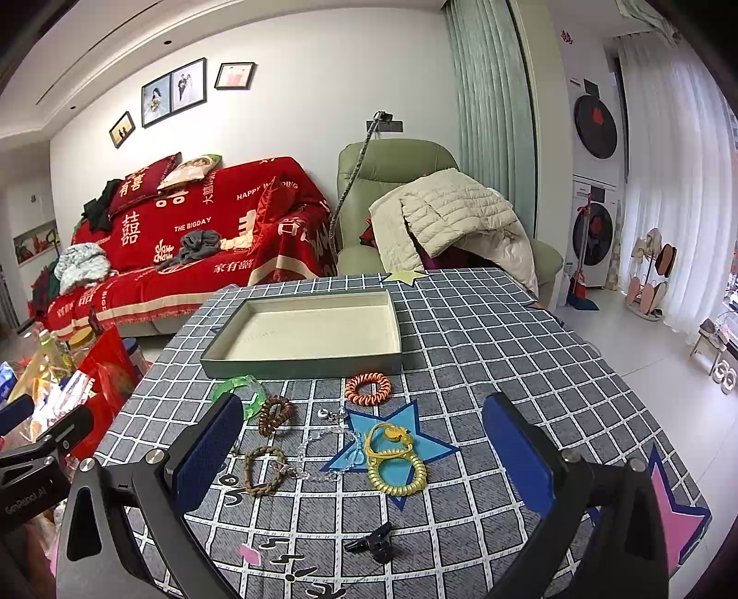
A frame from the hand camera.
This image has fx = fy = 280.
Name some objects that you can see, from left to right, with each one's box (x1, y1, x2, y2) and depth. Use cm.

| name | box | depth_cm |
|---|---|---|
| red sofa | [45, 157, 335, 337] | 129.6 |
| shallow rectangular tray | [201, 289, 402, 379] | 46.7 |
| green bangle | [210, 375, 266, 422] | 32.8 |
| brown beaded bracelet | [243, 446, 287, 497] | 21.9 |
| brown beaded bracelet | [258, 396, 295, 437] | 29.7 |
| clear beaded bracelet | [271, 425, 366, 482] | 26.1 |
| green leather armchair | [337, 138, 563, 305] | 140.9 |
| black hair clip | [344, 521, 393, 564] | 16.6 |
| orange coiled hair tie | [345, 373, 391, 406] | 33.4 |
| yellow coiled hair tie | [364, 423, 427, 497] | 27.9 |
| cream puffer jacket | [369, 169, 538, 296] | 84.4 |

